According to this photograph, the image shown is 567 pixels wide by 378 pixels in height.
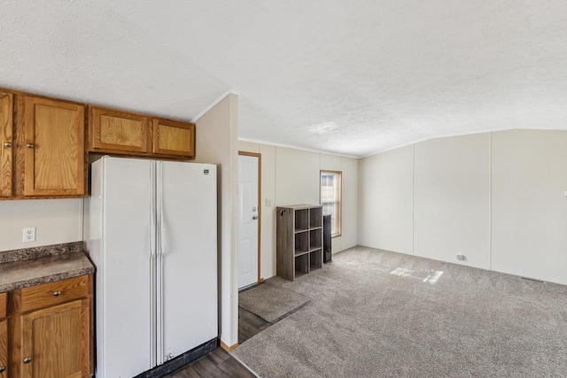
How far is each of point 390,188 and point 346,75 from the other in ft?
13.0

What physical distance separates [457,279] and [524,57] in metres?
3.36

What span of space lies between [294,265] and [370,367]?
2.01 m

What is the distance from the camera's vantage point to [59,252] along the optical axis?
219 cm

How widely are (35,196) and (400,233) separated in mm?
5747

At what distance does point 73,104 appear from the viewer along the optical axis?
6.63ft

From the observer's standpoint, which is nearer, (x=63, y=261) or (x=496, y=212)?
(x=63, y=261)

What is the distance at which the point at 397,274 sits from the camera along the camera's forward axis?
4156 mm

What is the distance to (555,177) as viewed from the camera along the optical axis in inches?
149

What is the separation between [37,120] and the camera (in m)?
1.87

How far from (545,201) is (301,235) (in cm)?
385

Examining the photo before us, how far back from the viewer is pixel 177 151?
2.60 metres

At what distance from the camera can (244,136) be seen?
3.57 meters

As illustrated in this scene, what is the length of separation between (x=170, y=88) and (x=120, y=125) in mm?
611

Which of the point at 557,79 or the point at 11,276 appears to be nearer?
the point at 11,276

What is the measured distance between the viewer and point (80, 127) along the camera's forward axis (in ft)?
6.72

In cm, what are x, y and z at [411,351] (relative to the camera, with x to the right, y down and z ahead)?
(117, 148, 224)

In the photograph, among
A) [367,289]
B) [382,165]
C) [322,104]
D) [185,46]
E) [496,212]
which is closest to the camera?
[185,46]

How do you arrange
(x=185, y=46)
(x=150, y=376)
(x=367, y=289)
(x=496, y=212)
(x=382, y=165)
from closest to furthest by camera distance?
(x=185, y=46) → (x=150, y=376) → (x=367, y=289) → (x=496, y=212) → (x=382, y=165)

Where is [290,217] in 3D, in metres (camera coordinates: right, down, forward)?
(0.10, 0.45, 3.88)

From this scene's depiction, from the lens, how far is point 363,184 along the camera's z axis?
19.8 feet

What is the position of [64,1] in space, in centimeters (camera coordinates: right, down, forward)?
(-107, -92, 120)
